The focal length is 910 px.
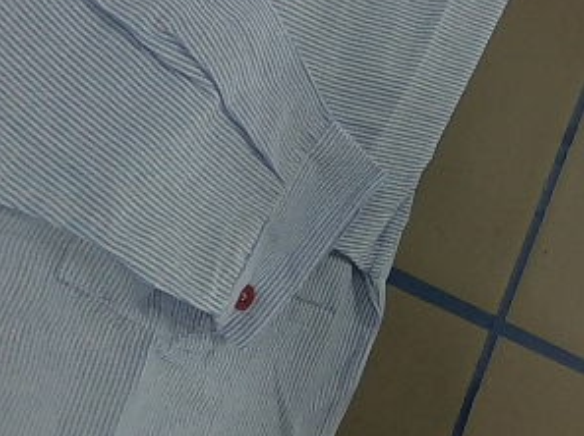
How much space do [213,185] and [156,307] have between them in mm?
59

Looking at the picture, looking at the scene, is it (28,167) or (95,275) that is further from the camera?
(95,275)

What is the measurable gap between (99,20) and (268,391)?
0.671 feet

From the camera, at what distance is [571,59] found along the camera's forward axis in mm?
576

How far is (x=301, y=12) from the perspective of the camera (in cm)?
42.0

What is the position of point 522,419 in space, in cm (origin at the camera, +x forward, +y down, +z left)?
(61.9, 13.3, -15.2)

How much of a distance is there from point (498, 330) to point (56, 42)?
1.150 feet

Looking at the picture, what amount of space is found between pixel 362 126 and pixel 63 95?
163 millimetres

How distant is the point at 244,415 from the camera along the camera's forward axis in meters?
0.45

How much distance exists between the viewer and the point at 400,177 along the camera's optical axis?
47.8 cm

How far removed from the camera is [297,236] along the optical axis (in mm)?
444

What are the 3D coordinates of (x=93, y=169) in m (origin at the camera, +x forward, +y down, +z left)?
(0.364, -0.019, 0.079)

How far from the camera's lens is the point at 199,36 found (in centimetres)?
38.3

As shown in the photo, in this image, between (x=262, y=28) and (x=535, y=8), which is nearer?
(x=262, y=28)

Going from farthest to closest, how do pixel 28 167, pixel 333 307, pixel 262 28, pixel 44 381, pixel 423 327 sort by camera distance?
1. pixel 423 327
2. pixel 333 307
3. pixel 262 28
4. pixel 44 381
5. pixel 28 167

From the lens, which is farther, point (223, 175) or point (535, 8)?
point (535, 8)

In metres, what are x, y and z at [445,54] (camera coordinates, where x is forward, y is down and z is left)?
(0.483, -0.087, -0.081)

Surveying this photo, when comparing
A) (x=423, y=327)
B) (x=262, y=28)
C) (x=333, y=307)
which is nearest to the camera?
(x=262, y=28)

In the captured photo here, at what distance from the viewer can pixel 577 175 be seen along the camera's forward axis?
606 mm

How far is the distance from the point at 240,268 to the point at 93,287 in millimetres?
71

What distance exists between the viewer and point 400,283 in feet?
1.69

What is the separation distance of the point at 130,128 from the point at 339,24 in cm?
12.3

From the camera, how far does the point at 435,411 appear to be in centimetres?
55.7
